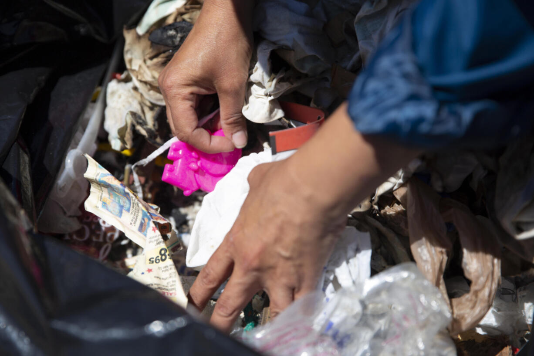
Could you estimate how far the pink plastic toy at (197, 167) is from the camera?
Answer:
0.474 m.
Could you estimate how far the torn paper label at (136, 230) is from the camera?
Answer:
0.411 m.
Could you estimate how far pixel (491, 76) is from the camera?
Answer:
0.264 m.
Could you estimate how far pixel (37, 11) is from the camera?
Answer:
0.516 m.
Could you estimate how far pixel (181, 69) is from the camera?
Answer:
0.441 m.
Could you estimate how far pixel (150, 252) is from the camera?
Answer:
0.402 m.
